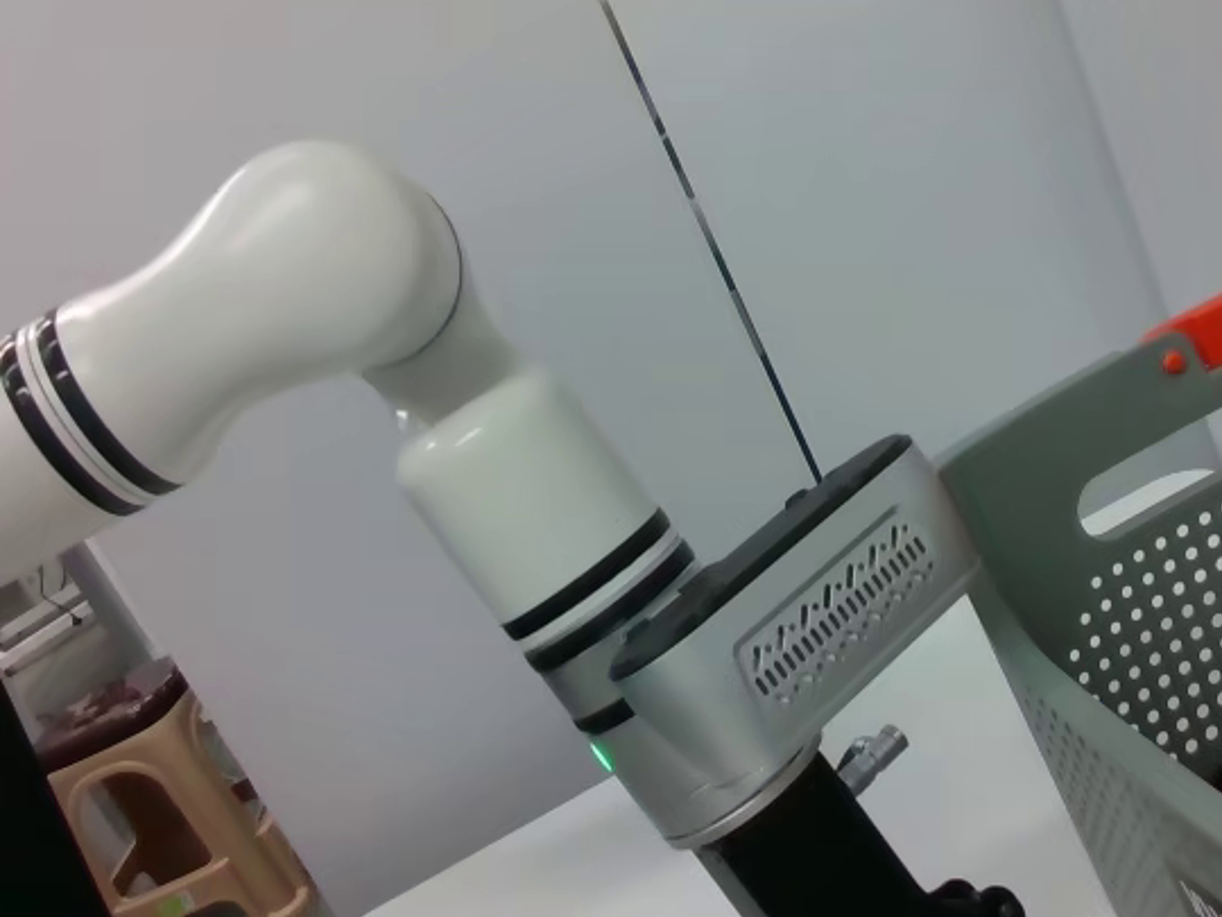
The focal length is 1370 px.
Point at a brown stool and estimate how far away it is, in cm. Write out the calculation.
Location: (127, 739)
Edges: (108, 686), (211, 902)
Apparent size = √((211 - 108)² + (902 - 686)²) = 239 px
Actual size ≈ 40.8 cm
Distance = focal length · actual size / apparent size = 1370 · 40.8 / 239 = 233.9 cm
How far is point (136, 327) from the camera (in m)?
0.361
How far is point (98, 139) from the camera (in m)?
0.715
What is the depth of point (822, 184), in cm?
78.8
